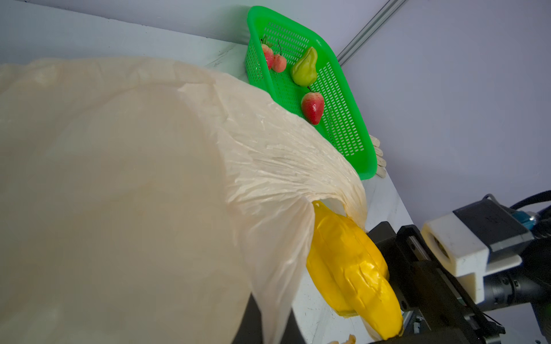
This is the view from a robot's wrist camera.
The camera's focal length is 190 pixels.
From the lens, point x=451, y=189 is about 59.2 cm away.
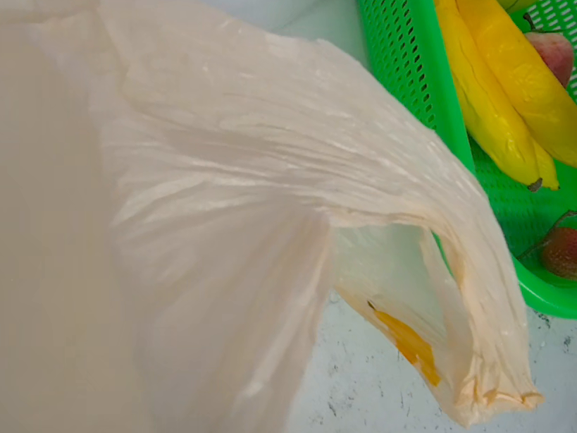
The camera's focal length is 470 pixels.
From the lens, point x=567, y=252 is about 42.0 cm away.
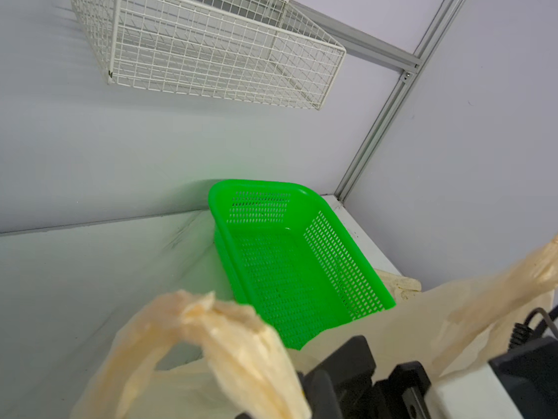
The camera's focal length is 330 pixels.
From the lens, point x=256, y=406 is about 7.1 cm away.
